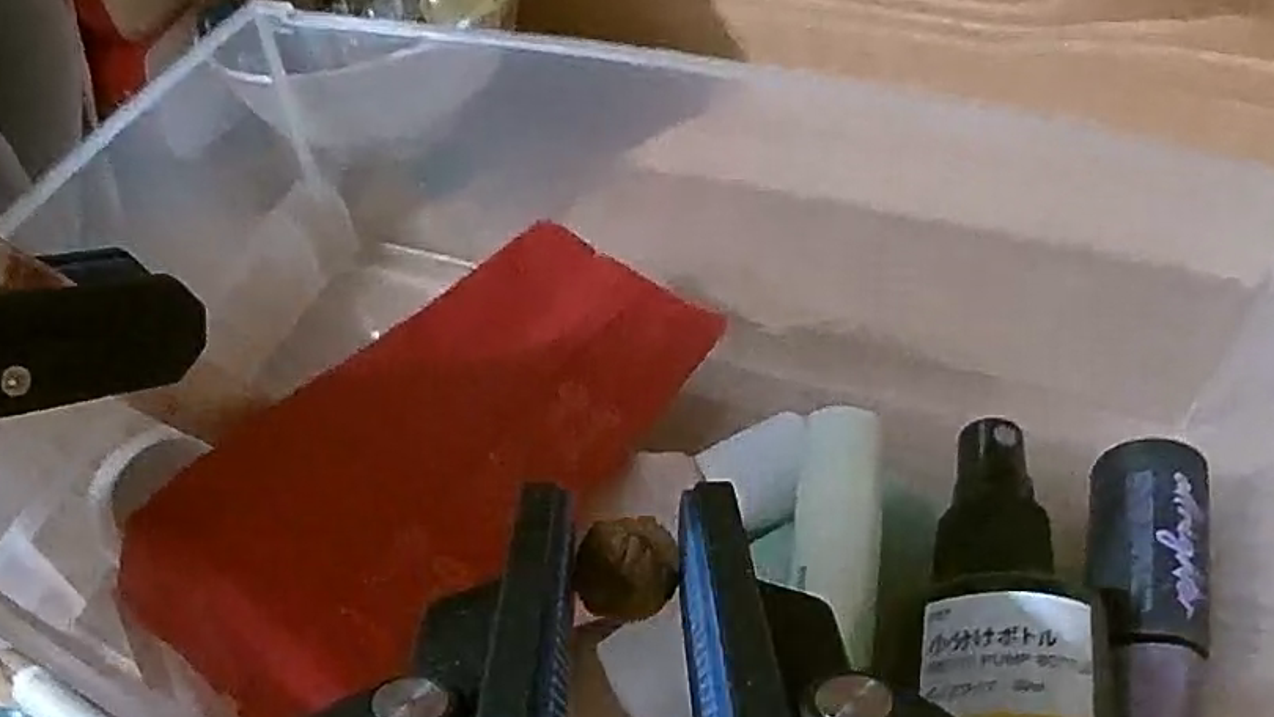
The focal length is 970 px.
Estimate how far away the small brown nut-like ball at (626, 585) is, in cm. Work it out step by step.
Actual span ≈ 1.4 cm
Edge pixels: (617, 518), (632, 623)
Span in the image = √((632 − 617)² + (623 − 518)²) = 106 px
Distance from the camera = focal length × actual span ÷ span in the image = 970 × 1.4 ÷ 106 = 12.8 cm
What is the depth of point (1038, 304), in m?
0.201
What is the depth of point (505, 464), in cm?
17.6
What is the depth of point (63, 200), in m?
0.188
